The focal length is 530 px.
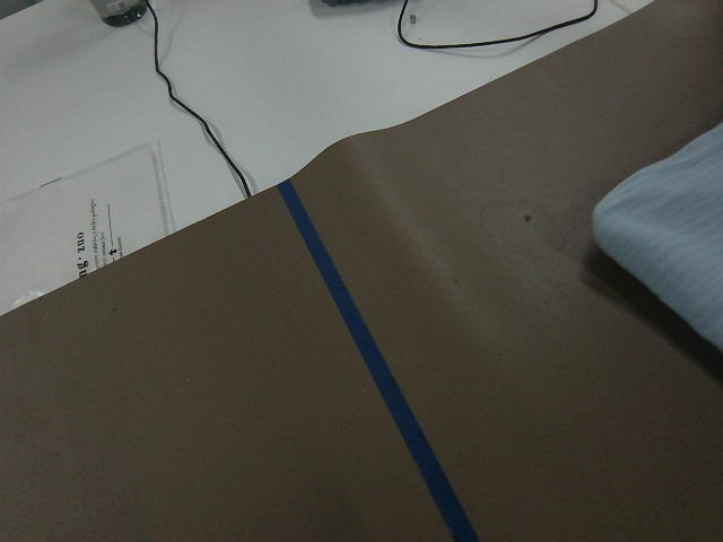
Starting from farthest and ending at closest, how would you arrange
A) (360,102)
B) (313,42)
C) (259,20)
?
(259,20)
(313,42)
(360,102)

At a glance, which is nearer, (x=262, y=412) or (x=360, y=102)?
(x=262, y=412)

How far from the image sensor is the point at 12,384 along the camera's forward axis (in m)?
0.324

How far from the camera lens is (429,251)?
0.317 m

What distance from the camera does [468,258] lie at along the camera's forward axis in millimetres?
310

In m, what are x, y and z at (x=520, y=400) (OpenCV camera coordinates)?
(0.079, 0.063, 0.262)

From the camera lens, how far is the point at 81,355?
0.326 meters

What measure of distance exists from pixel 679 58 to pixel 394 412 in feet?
1.023

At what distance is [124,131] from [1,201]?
0.153 m

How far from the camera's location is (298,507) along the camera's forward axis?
10.05 inches

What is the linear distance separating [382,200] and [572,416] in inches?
6.74

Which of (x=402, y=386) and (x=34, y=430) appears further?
(x=34, y=430)

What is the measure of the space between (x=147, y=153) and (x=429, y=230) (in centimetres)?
38.7

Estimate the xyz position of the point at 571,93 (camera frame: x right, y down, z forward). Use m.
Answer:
(0.144, -0.125, 0.362)

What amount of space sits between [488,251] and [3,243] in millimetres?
502

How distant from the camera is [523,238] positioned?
310mm

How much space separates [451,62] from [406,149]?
0.254 m

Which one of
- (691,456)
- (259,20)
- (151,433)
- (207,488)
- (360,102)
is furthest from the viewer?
(259,20)

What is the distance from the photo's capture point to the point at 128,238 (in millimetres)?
510

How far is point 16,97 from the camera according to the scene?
2.240 feet

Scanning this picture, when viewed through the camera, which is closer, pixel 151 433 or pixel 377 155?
pixel 151 433

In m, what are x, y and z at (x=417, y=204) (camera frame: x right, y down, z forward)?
(0.035, -0.044, 0.337)

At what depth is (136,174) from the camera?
56.0cm
